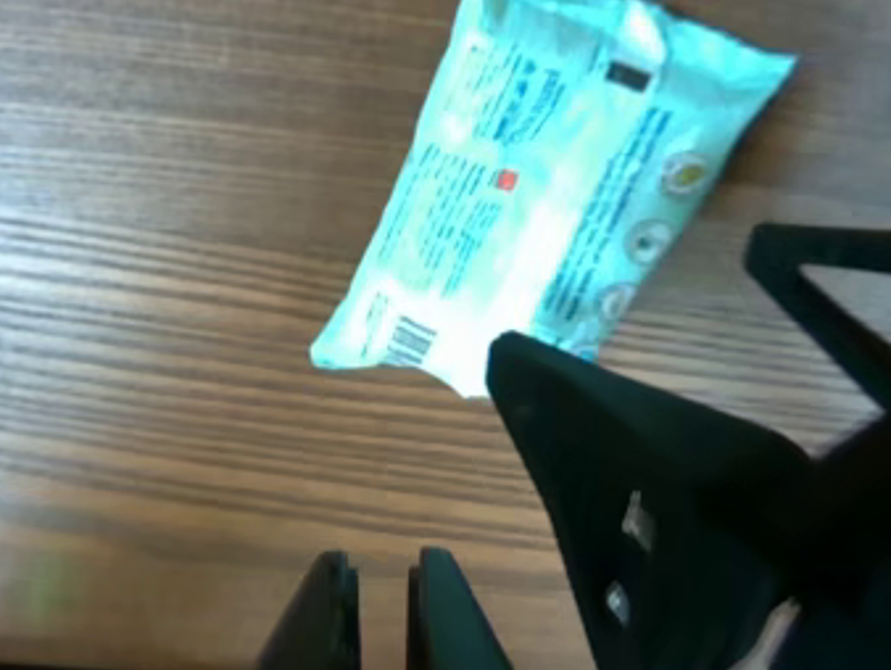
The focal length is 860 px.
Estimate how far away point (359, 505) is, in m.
0.321
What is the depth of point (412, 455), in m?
0.307
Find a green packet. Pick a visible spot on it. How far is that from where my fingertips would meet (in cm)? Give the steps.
Where the fingertips would meet: pixel (379, 595), depth: about 9.5 cm
Green packet: pixel (594, 96), depth: about 20.5 cm
Ahead = object depth - fingertip depth = 20.5 - 9.5 = 11.0 cm
Right of the fingertips: about 5.0 cm
Down from the fingertips: about -8.1 cm
Distance = sqrt(ahead^2 + right^2 + down^2) = sqrt(11.0^2 + 5.0^2 + (-8.1)^2) = 14.5 cm
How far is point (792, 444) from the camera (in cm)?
13.6
